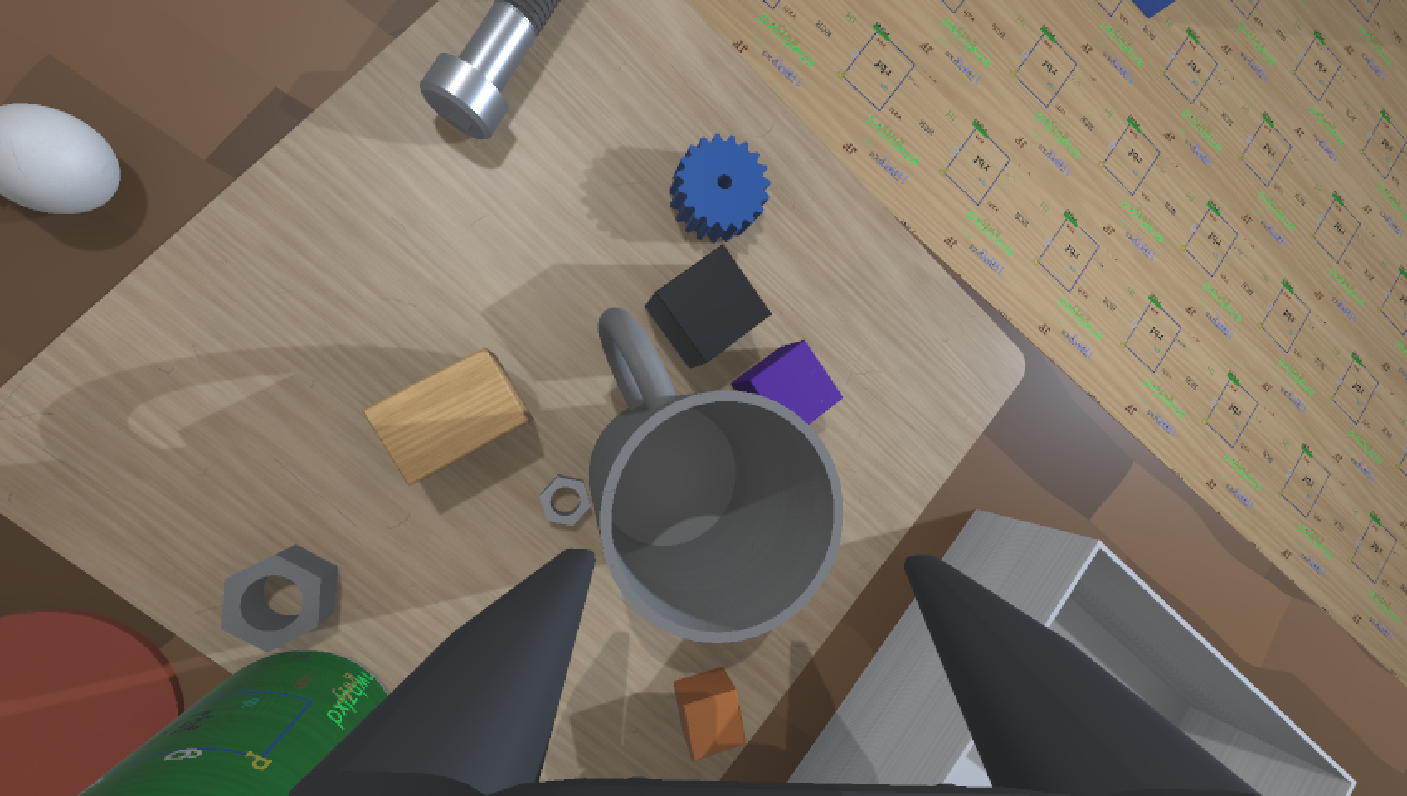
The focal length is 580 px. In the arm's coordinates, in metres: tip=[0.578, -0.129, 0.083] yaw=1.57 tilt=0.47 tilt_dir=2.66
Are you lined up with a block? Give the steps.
Block: at (792, 382)
Spot straight below the gripper: (660, 483)
Error right in the image ≈ 0.053 m
Error up in the image ≈ 0.047 m
Image right, in the arm's axes = (cos(yaw), sin(yaw)) = (cos(1.57), sin(1.57)) = (0.001, 1.000)
Image up, in the arm's axes = (-sin(yaw), cos(yaw)) = (-1.000, 0.001)
Move = error right × image right + error up × image up = 0.053 × (0.001, 1.000) + 0.047 × (-1.000, 0.001) = (-0.047, 0.053) m
Goal = tip + move = (0.578, -0.129) + (-0.047, 0.053) = (0.531, -0.076) m
Distance to move = √((-0.047)² + 0.053²) = 0.071 m
Lined up (within 0.02 m)? 0.071 ≥ 0.02, so no
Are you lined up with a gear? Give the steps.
Gear: at (715, 203)
Spot straight below the gripper: (660, 483)
Error right in the image ≈ 0.020 m
Error up in the image ≈ 0.126 m
Image right, in the arm's axes = (cos(yaw), sin(yaw)) = (cos(1.57), sin(1.57)) = (0.001, 1.000)
Image up, in the arm's axes = (-sin(yaw), cos(yaw)) = (-1.000, 0.001)
Move = error right × image right + error up × image up = 0.020 × (0.001, 1.000) + 0.126 × (-1.000, 0.001) = (-0.126, 0.020) m
Goal = tip + move = (0.578, -0.129) + (-0.126, 0.020) = (0.452, -0.109) m
Distance to move = √((-0.126)² + 0.020²) = 0.128 m
Lined up (within 0.02 m)? 0.128 ≥ 0.02, so no
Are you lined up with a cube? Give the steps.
Cube: at (709, 713)
Spot straight below the gripper: (660, 483)
Error right in the image ≈ 0.020 m
Error up in the image ≈ -0.095 m
Image right, in the arm's axes = (cos(yaw), sin(yaw)) = (cos(1.57), sin(1.57)) = (0.001, 1.000)
Image up, in the arm's axes = (-sin(yaw), cos(yaw)) = (-1.000, 0.001)
Move = error right × image right + error up × image up = 0.020 × (0.001, 1.000) + (-0.095) × (-1.000, 0.001) = (0.095, 0.020) m
Goal = tip + move = (0.578, -0.129) + (0.095, 0.020) = (0.673, -0.109) m
Distance to move = √(0.095² + 0.020²) = 0.097 m
Lined up (within 0.02 m)? 0.097 ≥ 0.02, so no
